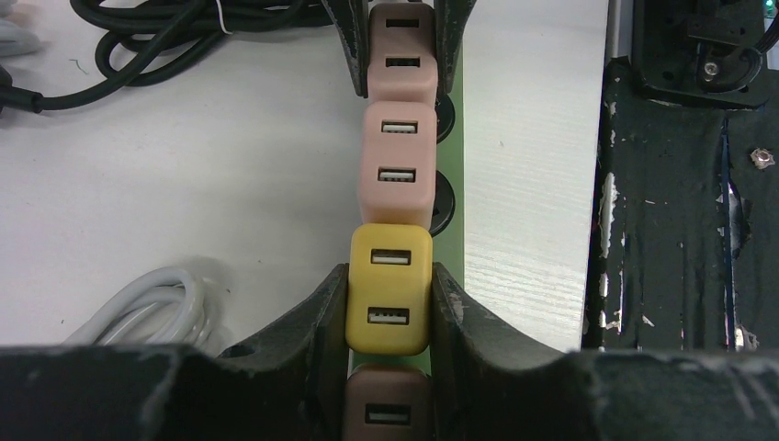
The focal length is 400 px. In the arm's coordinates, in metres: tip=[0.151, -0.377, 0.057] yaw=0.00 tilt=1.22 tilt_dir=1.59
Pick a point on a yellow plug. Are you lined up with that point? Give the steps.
Yellow plug: at (390, 265)
Spot straight below the gripper: (390, 271)
Error right in the image ≈ 0.001 m
Error up in the image ≈ -0.004 m
Image right, in the arm's axes = (cos(yaw), sin(yaw)) = (cos(0.00), sin(0.00)) = (1.000, 0.000)
Image up, in the arm's axes = (-sin(yaw), cos(yaw)) = (0.000, 1.000)
Move = error right · image right + error up · image up = 0.001 · (1.000, 0.000) + (-0.004) · (0.000, 1.000) = (0.001, -0.004) m
Target = tip + move = (0.151, -0.377) + (0.001, -0.004) = (0.152, -0.381) m
Length of the move = √(0.001² + (-0.004)²) = 0.004 m
Lined up (within 0.02 m)? 0.004 < 0.02, so yes
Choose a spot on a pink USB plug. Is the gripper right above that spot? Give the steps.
Pink USB plug: at (396, 192)
Spot straight below the gripper: (390, 271)
Error right in the image ≈ 0.003 m
Error up in the image ≈ 0.019 m
Image right, in the arm's axes = (cos(yaw), sin(yaw)) = (cos(0.00), sin(0.00)) = (1.000, 0.000)
Image up, in the arm's axes = (-sin(yaw), cos(yaw)) = (0.000, 1.000)
Move = error right · image right + error up · image up = 0.003 · (1.000, 0.000) + 0.019 · (0.000, 1.000) = (0.003, 0.019) m
Target = tip + move = (0.151, -0.377) + (0.003, 0.019) = (0.154, -0.358) m
Length of the move = √(0.003² + 0.019²) = 0.019 m
Lined up (within 0.02 m)? 0.019 < 0.02, so yes
